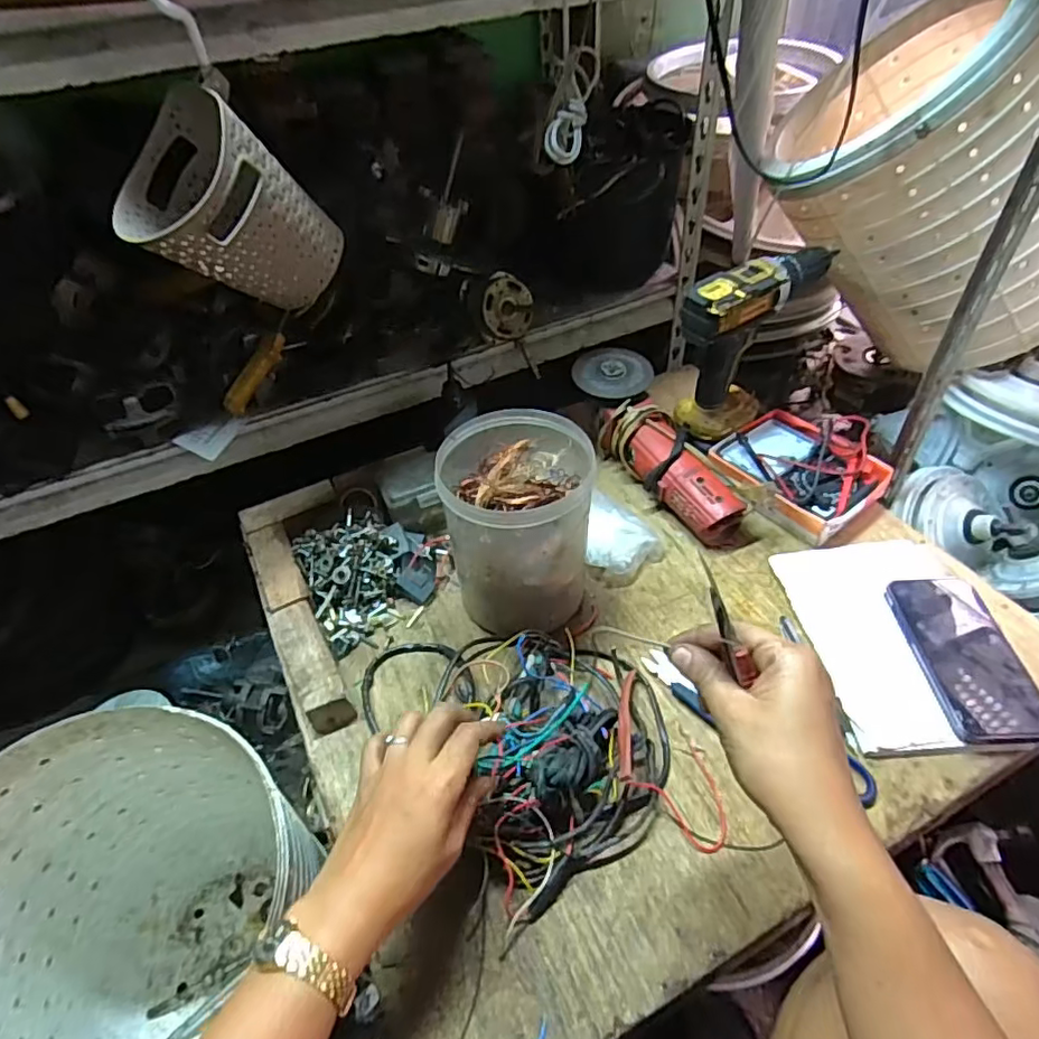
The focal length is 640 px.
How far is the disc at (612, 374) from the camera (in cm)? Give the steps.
Endpoints: (571, 374), (654, 374)
True span ≈ 10.2 cm
Apparent span = 654 − 571 = 83 px
Depth = focal length × true span ÷ apparent span = 640 × 10.2 ÷ 83 = 78.7 cm
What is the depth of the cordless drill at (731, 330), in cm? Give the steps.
Endpoints: (806, 247), (709, 442)
True span ≈ 25.0 cm
Apparent span = √((806 − 709)² + (442 − 247)²) = 218 px
Depth = focal length × true span ÷ apparent span = 640 × 25.0 ÷ 218 = 73.4 cm
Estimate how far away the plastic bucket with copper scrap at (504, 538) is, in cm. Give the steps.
Endpoints: (514, 409), (514, 634)
True span ≈ 21.1 cm
Apparent span = 634 − 409 = 225 px
Depth = focal length × true span ÷ apparent span = 640 × 21.1 ÷ 225 = 60.0 cm
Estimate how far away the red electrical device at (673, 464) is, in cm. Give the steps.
Endpoints: (602, 412), (737, 536)
True span ≈ 20.8 cm
Apparent span = √((737 − 602)² + (536 − 412)²) = 183 px
Depth = focal length × true span ÷ apparent span = 640 × 20.8 ÷ 183 = 72.7 cm
